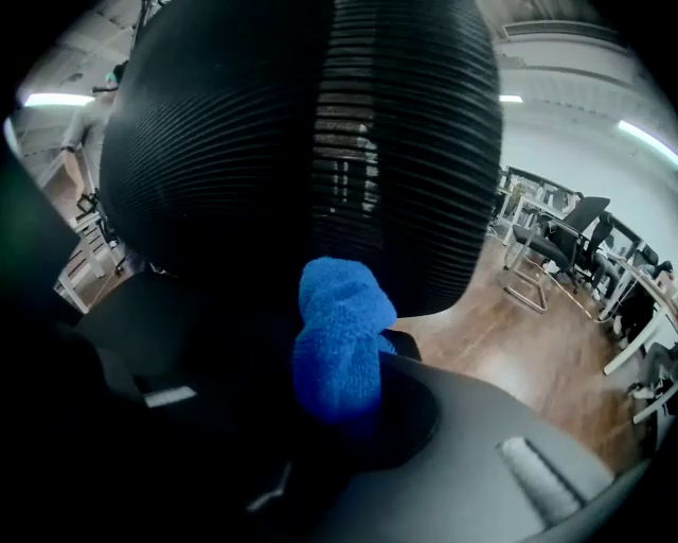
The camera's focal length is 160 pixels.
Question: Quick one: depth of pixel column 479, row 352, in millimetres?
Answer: Pixel column 479, row 352 sits about 622 millimetres away.

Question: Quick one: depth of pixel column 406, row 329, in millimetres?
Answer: Pixel column 406, row 329 sits about 759 millimetres away.

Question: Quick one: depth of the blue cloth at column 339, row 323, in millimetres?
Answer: The blue cloth at column 339, row 323 sits about 76 millimetres away.

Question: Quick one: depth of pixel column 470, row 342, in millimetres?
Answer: Pixel column 470, row 342 sits about 675 millimetres away.

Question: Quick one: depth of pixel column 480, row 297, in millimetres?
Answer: Pixel column 480, row 297 sits about 919 millimetres away.

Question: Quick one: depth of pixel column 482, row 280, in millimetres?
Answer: Pixel column 482, row 280 sits about 1063 millimetres away.

